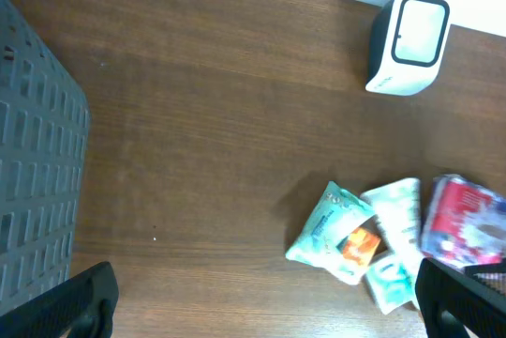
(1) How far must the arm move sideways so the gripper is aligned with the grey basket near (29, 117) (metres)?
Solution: left 0.179
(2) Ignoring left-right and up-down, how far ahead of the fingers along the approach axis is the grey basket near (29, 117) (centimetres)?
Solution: 14.8
